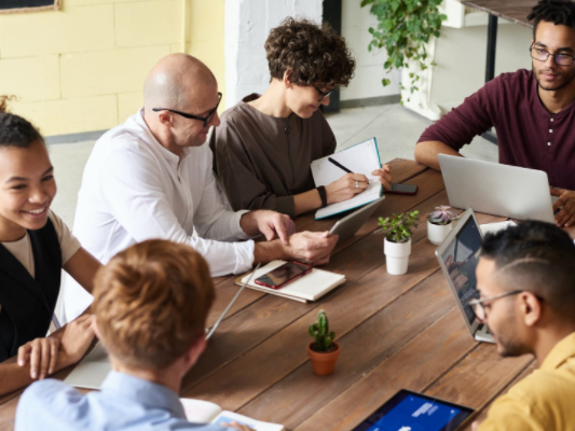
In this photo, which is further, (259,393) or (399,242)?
(399,242)

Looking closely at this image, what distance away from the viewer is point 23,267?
6.16ft

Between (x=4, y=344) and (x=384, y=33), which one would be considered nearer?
(x=4, y=344)

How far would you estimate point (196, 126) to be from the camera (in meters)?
2.31

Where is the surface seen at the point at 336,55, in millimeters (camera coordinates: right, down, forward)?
(164, -542, 2637)

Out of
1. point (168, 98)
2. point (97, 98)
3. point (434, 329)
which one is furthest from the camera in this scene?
point (97, 98)

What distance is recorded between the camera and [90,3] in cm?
491

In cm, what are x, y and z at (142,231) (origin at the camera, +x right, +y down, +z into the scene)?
(-41, 4, 222)

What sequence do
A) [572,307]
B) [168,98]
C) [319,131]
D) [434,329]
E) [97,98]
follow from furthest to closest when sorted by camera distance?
[97,98], [319,131], [168,98], [434,329], [572,307]

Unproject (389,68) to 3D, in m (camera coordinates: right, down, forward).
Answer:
(0.76, -1.10, 5.80)

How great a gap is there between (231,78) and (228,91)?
5.4 inches

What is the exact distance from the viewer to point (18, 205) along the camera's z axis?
183 centimetres

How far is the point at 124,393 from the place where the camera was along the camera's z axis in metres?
1.17

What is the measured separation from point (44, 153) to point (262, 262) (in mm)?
684

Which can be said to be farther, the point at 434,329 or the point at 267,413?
the point at 434,329

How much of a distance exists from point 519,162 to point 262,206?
3.63 feet

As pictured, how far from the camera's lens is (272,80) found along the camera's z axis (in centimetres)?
275

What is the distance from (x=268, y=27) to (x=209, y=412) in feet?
12.4

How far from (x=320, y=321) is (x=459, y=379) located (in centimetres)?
32

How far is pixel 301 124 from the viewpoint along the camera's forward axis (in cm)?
284

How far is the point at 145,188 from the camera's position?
2213mm

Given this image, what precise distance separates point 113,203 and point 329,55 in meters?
0.90

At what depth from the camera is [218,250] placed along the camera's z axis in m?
2.17
